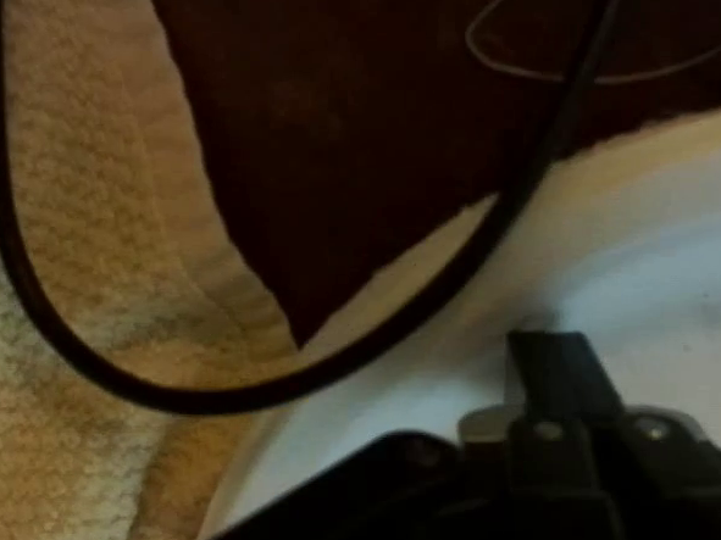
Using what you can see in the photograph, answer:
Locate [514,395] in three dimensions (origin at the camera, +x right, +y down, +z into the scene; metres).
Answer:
(0.027, 0.022, 0.155)

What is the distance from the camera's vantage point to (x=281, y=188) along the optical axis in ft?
0.559

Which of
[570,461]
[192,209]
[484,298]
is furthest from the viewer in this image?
[192,209]

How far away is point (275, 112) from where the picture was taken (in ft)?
0.547

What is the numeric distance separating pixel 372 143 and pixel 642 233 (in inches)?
2.11

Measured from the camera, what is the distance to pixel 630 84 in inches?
6.43

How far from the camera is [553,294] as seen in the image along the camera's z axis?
14.7cm

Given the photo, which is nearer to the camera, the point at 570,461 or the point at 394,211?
the point at 570,461

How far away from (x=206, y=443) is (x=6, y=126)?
0.068 m

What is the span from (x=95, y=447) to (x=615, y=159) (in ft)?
0.352

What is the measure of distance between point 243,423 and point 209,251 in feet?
0.109

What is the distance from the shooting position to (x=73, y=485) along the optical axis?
0.554ft

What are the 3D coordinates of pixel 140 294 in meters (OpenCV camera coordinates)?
(-0.041, 0.005, 0.167)

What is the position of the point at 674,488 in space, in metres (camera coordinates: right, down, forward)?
(0.038, 0.026, 0.107)

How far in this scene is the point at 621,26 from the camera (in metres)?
0.160

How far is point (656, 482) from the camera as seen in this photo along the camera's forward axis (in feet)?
0.368

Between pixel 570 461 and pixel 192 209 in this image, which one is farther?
pixel 192 209

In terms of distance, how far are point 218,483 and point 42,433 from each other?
0.112 feet

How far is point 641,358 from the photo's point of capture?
162 millimetres

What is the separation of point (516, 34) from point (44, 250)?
0.094 m

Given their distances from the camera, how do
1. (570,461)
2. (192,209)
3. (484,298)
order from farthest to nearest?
(192,209) → (484,298) → (570,461)

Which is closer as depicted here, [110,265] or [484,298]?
[484,298]

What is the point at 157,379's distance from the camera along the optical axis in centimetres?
16.5
